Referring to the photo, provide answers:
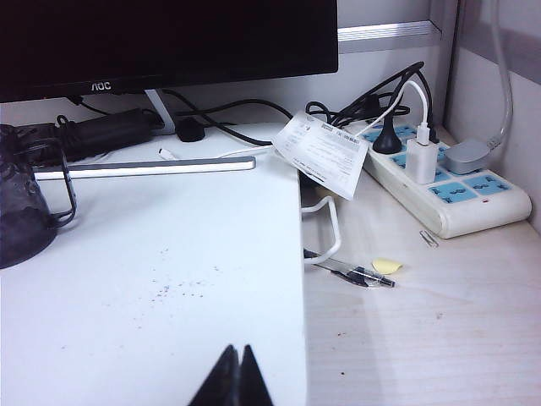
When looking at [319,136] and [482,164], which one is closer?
[482,164]

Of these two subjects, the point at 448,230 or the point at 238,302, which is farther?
the point at 448,230

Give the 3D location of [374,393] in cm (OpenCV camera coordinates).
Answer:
(6.5, 12.6, 25.4)

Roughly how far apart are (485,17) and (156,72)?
0.409 meters

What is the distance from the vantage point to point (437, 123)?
0.642 meters

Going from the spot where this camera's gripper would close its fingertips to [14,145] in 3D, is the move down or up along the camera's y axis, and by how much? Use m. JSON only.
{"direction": "up", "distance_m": 0.081}

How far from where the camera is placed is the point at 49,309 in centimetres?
26.6

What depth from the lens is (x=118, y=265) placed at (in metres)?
0.303

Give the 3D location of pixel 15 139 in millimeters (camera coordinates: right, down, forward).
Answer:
(-203, -48, 302)

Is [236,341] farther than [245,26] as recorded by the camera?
No

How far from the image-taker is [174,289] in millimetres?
273

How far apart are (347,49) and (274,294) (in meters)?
0.457

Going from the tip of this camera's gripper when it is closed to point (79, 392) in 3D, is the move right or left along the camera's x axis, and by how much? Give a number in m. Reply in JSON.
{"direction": "left", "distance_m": 0.097}

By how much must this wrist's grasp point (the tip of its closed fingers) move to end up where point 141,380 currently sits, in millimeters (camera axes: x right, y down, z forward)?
(-65, 61, 117)

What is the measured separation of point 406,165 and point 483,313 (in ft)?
0.594

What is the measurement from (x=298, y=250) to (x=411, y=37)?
17.42 inches

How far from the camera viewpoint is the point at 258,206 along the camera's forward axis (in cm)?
36.1

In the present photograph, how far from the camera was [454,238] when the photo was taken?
389 millimetres

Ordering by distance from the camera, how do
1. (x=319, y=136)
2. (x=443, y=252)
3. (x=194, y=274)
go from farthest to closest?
(x=319, y=136)
(x=443, y=252)
(x=194, y=274)

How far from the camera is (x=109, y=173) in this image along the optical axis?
445 mm

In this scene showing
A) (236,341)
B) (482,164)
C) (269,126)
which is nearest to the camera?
(236,341)

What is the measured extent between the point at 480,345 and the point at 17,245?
0.365m

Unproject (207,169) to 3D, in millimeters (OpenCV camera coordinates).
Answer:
(-77, -36, 435)

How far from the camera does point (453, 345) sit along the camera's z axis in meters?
0.282

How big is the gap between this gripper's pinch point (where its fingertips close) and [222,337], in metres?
0.146

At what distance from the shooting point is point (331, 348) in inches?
11.32

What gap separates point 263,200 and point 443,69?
0.411m
